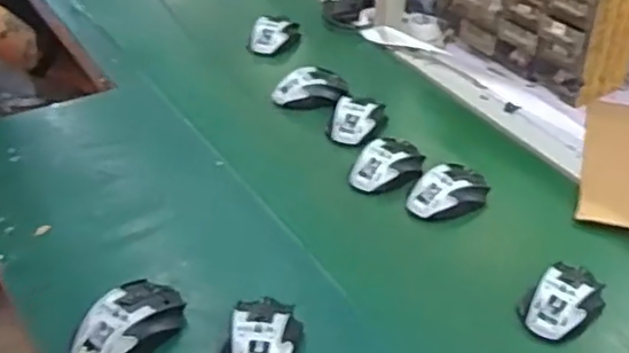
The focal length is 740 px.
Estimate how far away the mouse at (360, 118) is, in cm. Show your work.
Edge pixels: (329, 121), (386, 121)
Real span: about 8.2 cm
Span in the image = 386 - 329 = 57 px
Distance = focal length * real span / span in the image = 740 * 8.2 / 57 = 106.5 cm
